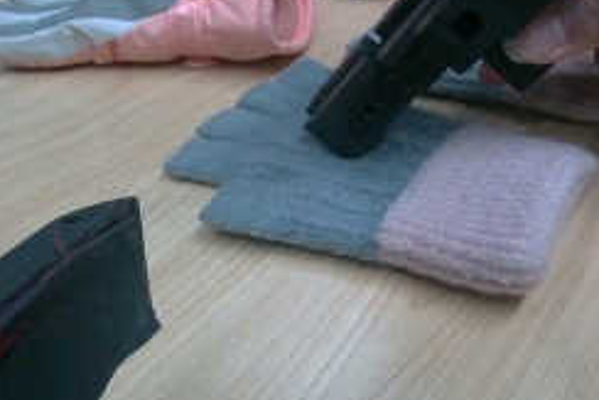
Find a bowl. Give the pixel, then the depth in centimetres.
can't see any bowl
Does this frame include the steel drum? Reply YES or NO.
NO
